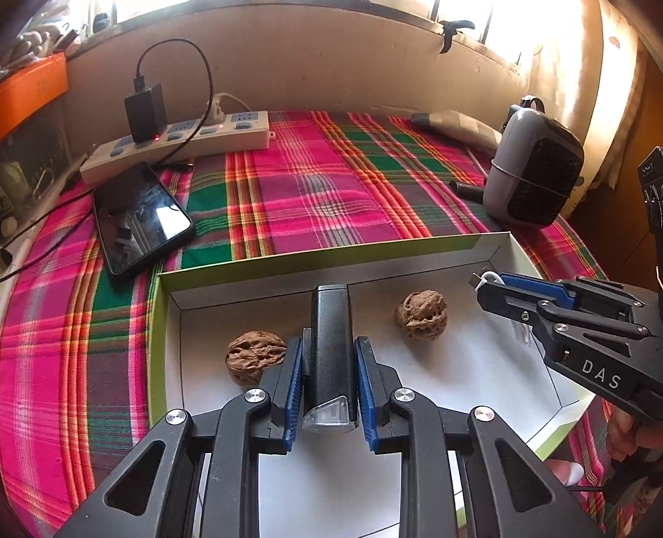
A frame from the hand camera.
Q: what is distance of the black flashlight @ (331, 329) to the camera
Give it in centimeters.
A: 11.0 cm
Q: camera to the surface at (253, 368) distance pls
Give it in centimeters.
A: 10.5 cm
Q: What's the camera's distance to the white tray @ (477, 372) in centimeters?
A: 13.7 cm
Q: I'd like the distance from the camera to the surface at (212, 167). Give it in centimeters.
A: 23.9 cm
Q: What's the depth to the surface at (245, 285) in centimeters?
A: 13.7 cm
Q: Please tell me the depth of the surface at (364, 408) as seen from the camera. Give it in centimeters.
A: 8.1 cm
Q: Say the depth of the surface at (436, 275). Give it in centimeters.
A: 18.0 cm
